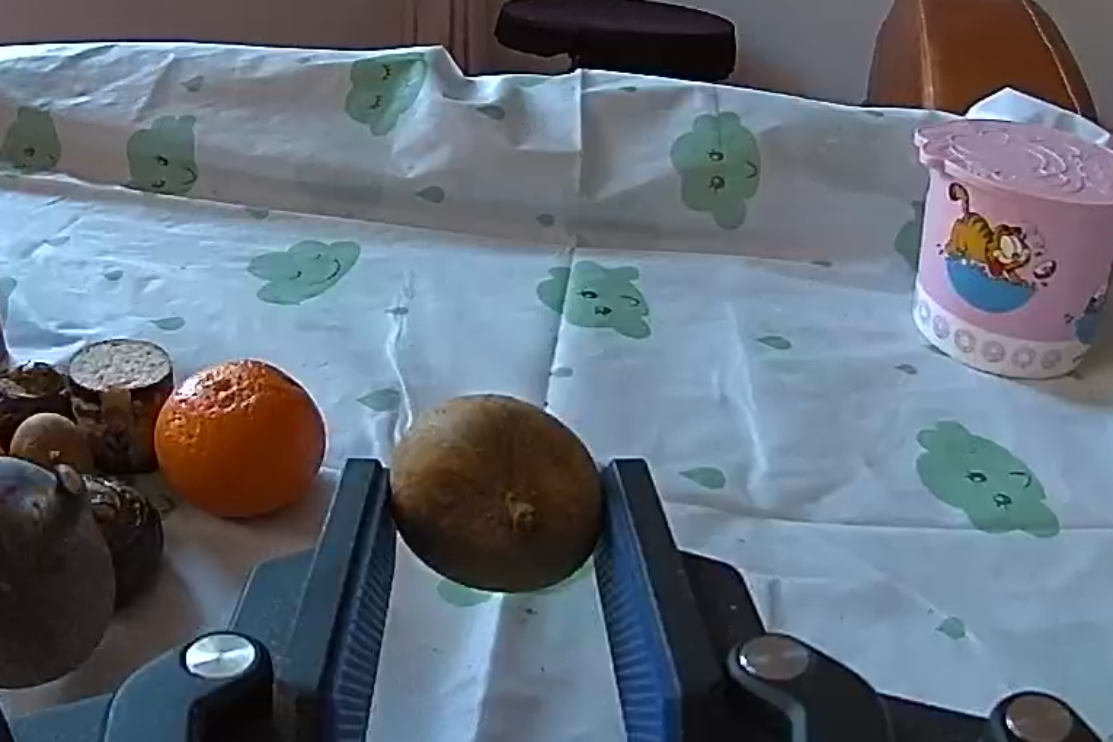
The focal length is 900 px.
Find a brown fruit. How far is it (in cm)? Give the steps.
Position in the image: (495, 489)
Opposite edges: (392, 493), (600, 493)
Size in the image = 600 - 392 = 208 px
True size ~ 2.6 cm
Distance from the camera = focal length * true size / size in the image = 900 * 2.6 / 208 = 11.2 cm
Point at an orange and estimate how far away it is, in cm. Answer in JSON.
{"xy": [237, 437], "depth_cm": 22.1}
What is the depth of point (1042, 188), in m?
0.288
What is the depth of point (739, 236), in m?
0.408
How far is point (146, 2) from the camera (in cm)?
162.4
